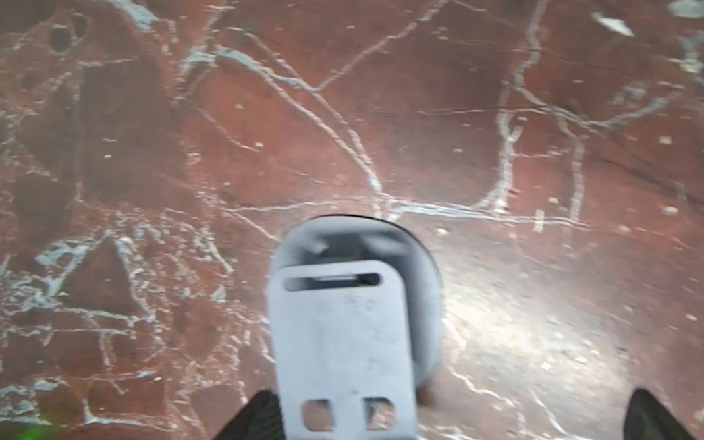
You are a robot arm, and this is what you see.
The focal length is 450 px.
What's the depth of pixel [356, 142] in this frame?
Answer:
The camera sees pixel [356, 142] at a depth of 202 millimeters.
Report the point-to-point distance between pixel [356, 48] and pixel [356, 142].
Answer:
As the crow flies, pixel [356, 48] to pixel [356, 142] is 38 millimeters.
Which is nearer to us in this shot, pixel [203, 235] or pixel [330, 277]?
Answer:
Between pixel [203, 235] and pixel [330, 277], the one that comes first in depth is pixel [330, 277].
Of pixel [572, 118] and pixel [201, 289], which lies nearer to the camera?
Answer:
In the comparison between pixel [572, 118] and pixel [201, 289], the closer to the camera is pixel [572, 118].
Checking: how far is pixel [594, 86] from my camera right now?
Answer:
Pixel [594, 86] has a depth from the camera of 161 millimeters.
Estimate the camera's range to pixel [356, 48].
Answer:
From where the picture was taken, pixel [356, 48] is about 191 millimeters away.
